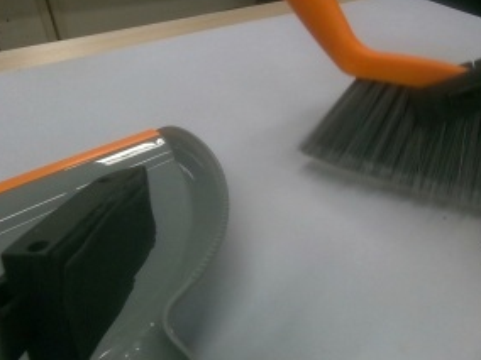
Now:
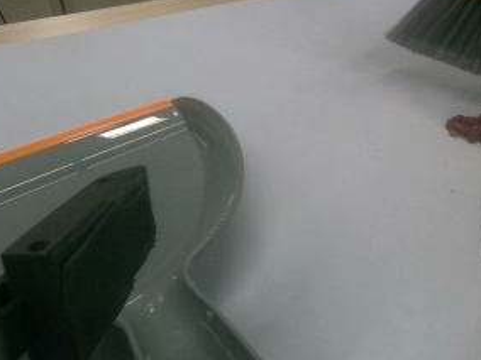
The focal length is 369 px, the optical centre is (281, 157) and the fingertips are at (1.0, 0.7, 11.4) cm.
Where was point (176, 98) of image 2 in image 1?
[163, 127]
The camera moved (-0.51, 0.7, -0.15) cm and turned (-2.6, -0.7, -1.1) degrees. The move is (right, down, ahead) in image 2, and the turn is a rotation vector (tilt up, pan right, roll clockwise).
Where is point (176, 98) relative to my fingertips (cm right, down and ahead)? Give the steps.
Same point in image 1: (163, 127)
Lens distortion: small
With the camera's turn undone = (163, 127) rotated by (2.6, 0.7, 1.1) degrees = (168, 108)
Parallax in y = 108 - 98 = 10 px
Pixels from centre = 108 - 157 = -49 px
Depth = (focal length × move down - pixels from centre × move ahead) / parallax = (369 × 0.7 - (-49) × (-0.15)) / 10 = (258.3 - 7.35) / 10 = 250.95 / 10 = 25.1 cm
Right of the camera = (x - centre x) × depth / focal length = (176 - 281) × 25.1 / 369 = -7.1 cm
Down from the camera = (y - centre y) × depth / focal length = (98 - 157) × 25.1 / 369 = -4.0 cm
From the fingertips = (right, down, depth) - fingertips = (-7.1, -4.0, 25.1) - (1.0, 0.7, 11.4) = (-8.1, -4.7, 13.7) cm
Is that point where the fingertips would close? no
